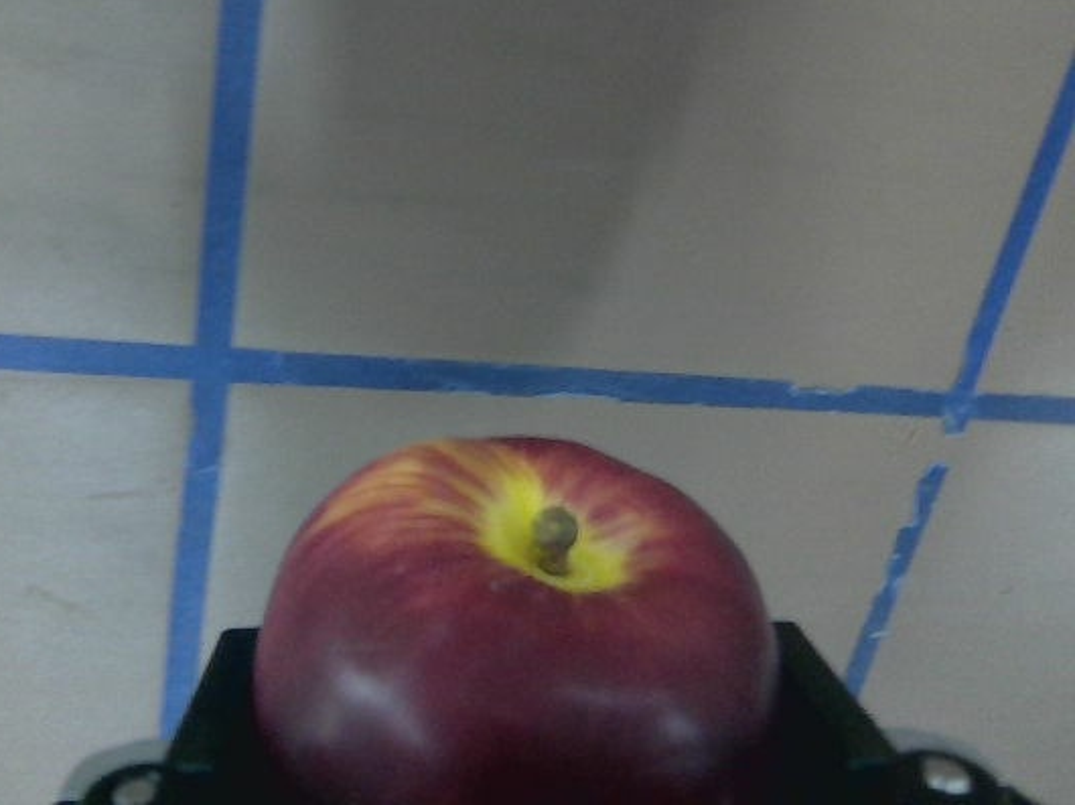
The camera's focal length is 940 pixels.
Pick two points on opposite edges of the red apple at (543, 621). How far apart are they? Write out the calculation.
Actual size ≈ 7.6 cm
Edge pixels: (264, 621), (769, 621)
Size in the image = 769 − 264 = 505 px
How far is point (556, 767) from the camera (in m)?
0.114
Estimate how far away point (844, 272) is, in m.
0.284
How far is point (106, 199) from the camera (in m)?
0.234
